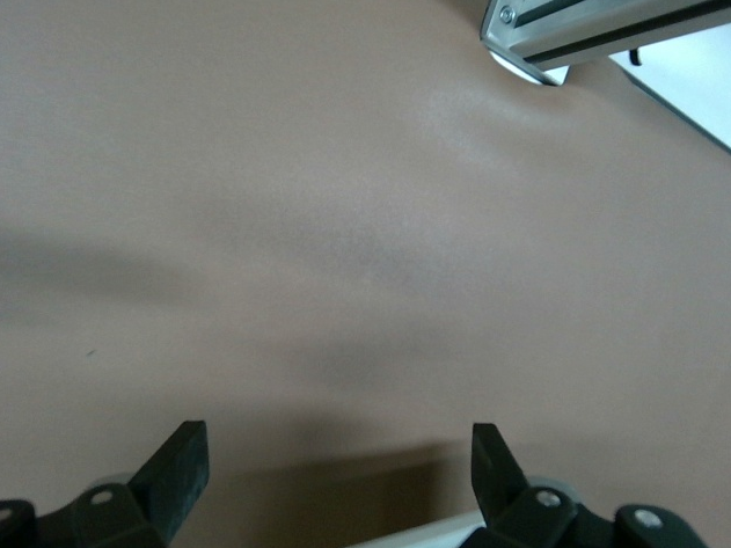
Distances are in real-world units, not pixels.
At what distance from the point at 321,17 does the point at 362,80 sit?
0.04m

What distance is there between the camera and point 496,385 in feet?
1.30

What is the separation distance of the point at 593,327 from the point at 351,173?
0.29m

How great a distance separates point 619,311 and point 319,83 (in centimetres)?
35.8

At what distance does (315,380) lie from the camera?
324mm

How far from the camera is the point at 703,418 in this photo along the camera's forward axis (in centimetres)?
54.7

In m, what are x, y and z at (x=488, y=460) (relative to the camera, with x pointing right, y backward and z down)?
(0.035, -0.128, 0.054)

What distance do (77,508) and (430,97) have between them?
0.979 ft

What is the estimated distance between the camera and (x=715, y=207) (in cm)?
46.7

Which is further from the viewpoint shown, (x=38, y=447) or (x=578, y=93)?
(x=578, y=93)

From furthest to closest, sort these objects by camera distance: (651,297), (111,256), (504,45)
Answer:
(651,297)
(504,45)
(111,256)

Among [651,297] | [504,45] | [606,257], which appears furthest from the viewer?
[651,297]

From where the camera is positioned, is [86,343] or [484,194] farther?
[484,194]

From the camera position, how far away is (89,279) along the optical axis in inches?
10.05

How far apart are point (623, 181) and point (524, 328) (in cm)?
16.3

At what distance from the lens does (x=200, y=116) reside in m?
0.26

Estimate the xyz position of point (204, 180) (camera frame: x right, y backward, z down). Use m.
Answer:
(-0.096, -0.268, -0.056)

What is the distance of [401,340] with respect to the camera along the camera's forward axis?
0.35 meters

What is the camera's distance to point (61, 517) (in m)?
0.10

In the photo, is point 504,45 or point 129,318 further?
point 504,45

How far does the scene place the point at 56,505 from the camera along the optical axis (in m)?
0.27

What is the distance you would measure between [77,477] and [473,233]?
0.32 meters

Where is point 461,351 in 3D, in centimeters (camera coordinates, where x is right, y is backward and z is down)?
(8.0, -37.2, 6.5)
